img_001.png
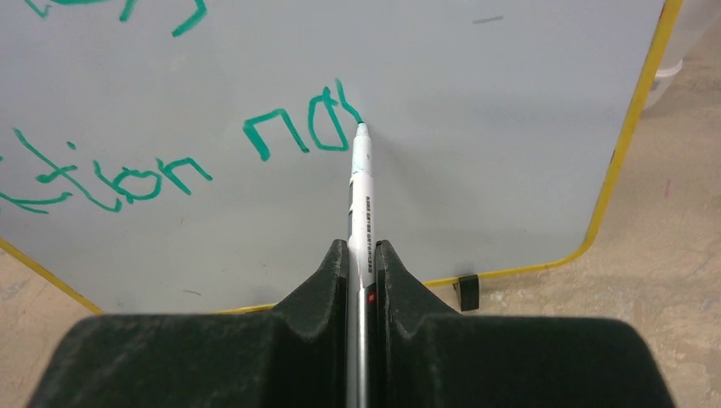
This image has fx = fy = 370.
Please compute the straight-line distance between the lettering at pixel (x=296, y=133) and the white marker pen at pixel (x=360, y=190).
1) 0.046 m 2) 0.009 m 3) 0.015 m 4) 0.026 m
1
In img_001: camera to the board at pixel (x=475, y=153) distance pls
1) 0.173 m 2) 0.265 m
1
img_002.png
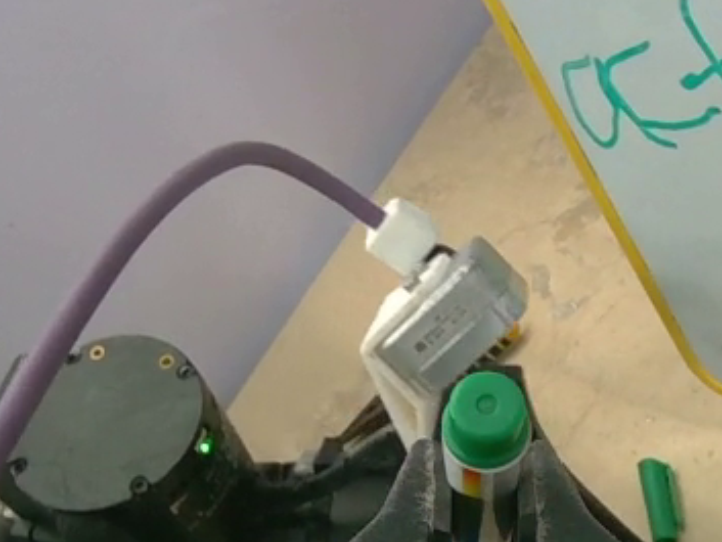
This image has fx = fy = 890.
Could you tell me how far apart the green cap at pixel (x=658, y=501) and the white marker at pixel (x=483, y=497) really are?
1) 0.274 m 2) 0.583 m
1
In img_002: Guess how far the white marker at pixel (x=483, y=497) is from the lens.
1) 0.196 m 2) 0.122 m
2
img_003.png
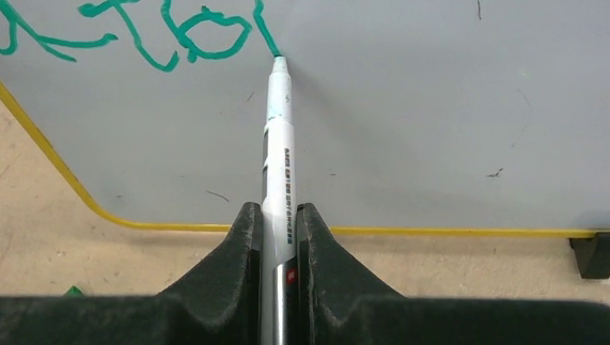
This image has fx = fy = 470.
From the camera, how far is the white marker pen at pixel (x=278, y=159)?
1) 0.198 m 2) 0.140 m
2
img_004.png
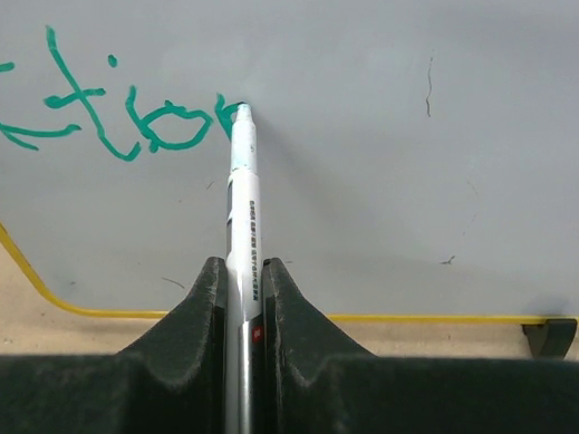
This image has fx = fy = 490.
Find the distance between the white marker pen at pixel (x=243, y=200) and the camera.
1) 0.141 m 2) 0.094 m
1
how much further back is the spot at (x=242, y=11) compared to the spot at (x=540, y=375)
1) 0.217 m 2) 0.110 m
2
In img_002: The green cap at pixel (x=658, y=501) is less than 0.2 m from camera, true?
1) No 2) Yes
1
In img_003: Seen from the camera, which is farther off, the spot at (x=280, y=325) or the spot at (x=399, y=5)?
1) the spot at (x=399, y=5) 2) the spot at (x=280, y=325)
1
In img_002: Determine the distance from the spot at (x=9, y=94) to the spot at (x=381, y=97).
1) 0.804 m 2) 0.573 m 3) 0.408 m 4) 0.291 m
4
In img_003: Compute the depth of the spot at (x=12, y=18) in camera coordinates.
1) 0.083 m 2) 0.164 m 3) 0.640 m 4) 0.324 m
2
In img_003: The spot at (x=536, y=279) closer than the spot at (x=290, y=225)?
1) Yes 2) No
2
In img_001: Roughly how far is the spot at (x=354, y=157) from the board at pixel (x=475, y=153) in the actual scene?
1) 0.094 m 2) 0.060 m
2
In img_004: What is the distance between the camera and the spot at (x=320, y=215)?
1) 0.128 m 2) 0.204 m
2
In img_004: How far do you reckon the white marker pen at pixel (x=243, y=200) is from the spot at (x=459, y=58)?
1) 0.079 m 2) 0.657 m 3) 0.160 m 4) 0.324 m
1
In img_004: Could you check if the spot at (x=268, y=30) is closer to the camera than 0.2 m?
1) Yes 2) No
1
